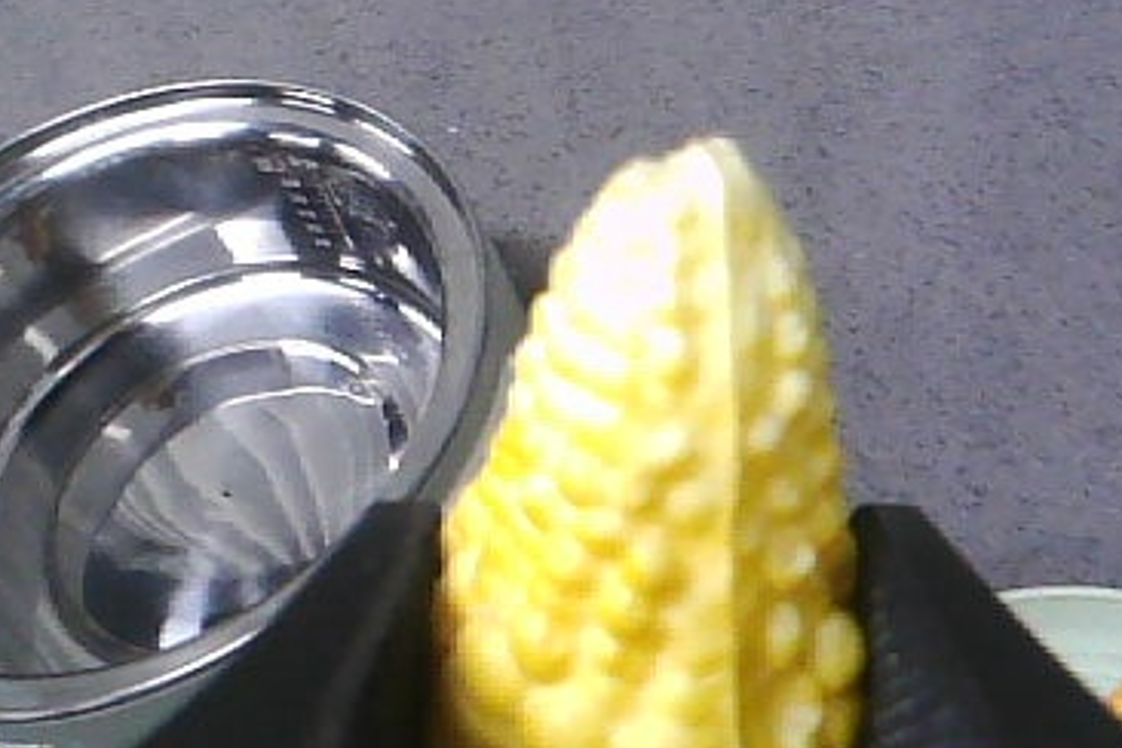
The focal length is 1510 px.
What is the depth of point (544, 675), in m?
0.101
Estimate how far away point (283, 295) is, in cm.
57.4
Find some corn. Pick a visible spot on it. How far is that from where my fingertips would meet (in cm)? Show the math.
Where the fingertips would meet: pixel (654, 616), depth ≈ 12.0 cm
Corn: pixel (645, 715), depth ≈ 9.9 cm
Forward = object depth - fingertip depth = 9.9 - 12.0 = -2.1 cm
Right of the fingertips ≈ -0.1 cm
Down from the fingertips ≈ 0.1 cm
Total distance = √(forward² + right² + down²) = √((-2.1)² + (-0.1)² + 0.1²) = 2.1 cm
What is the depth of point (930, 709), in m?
0.093
